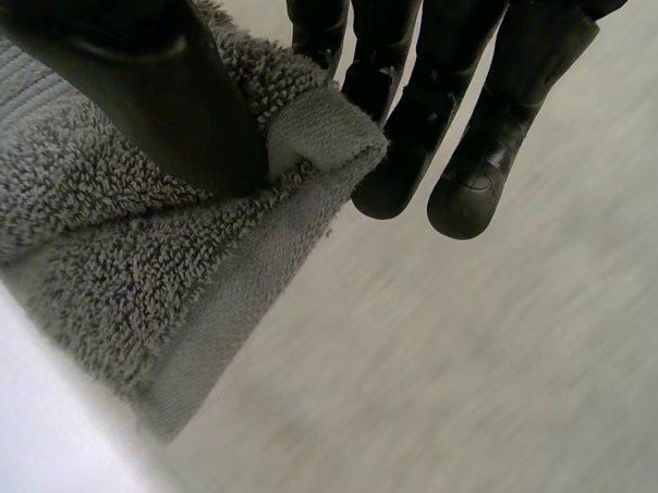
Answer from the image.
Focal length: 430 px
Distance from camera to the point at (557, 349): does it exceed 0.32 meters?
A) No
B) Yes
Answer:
B
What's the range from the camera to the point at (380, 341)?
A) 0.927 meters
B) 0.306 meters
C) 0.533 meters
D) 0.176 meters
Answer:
C
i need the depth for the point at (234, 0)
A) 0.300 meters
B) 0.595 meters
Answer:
B
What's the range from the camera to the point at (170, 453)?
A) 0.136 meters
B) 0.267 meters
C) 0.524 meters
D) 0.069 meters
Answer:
C
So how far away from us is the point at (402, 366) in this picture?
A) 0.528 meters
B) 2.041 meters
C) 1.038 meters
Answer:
A
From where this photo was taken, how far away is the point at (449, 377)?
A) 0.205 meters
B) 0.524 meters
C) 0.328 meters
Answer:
B
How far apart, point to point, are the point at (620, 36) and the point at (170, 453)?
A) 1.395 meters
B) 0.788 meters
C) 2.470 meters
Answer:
B
